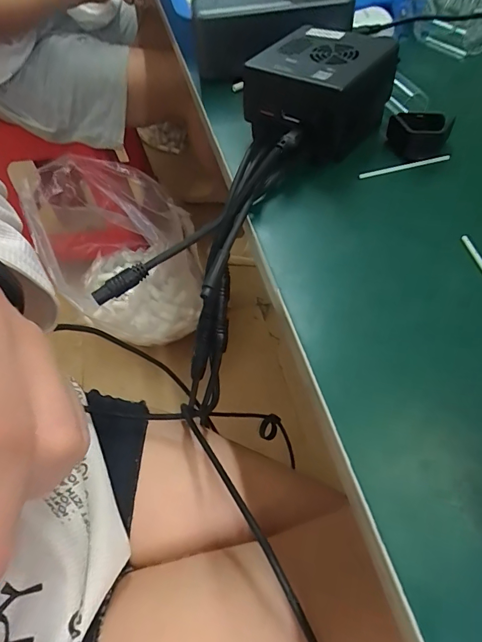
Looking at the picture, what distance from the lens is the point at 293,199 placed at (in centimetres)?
25.4

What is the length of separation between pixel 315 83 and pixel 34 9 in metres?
0.741

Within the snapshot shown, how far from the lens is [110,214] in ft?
2.966

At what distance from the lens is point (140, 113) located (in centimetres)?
84.8

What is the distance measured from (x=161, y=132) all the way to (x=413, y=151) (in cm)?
145.5

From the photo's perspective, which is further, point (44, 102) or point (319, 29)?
point (44, 102)

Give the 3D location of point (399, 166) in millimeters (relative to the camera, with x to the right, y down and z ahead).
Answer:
(100, -98, 251)

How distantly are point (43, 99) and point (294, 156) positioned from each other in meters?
0.742

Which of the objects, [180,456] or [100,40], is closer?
[180,456]

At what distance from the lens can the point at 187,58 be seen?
35.7cm

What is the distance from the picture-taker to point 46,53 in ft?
2.432

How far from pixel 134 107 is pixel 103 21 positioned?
152mm

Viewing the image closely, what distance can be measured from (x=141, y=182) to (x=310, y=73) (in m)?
0.621

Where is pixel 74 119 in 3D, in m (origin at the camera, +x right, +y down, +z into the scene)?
(-0.323, -0.392, 0.773)

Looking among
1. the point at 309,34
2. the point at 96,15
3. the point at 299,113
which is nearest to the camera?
the point at 299,113

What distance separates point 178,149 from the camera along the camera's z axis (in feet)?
4.877

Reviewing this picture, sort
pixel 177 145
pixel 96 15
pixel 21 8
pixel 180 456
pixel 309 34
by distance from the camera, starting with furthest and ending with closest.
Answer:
1. pixel 177 145
2. pixel 96 15
3. pixel 21 8
4. pixel 180 456
5. pixel 309 34

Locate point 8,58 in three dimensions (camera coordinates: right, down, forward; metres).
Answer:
(-0.418, -0.473, 0.714)

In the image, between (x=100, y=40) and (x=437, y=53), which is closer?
(x=437, y=53)

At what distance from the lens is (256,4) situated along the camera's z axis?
0.987 ft

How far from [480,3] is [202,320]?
0.443 metres

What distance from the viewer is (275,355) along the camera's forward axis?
3.362 feet

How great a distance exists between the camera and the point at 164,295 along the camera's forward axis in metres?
0.998
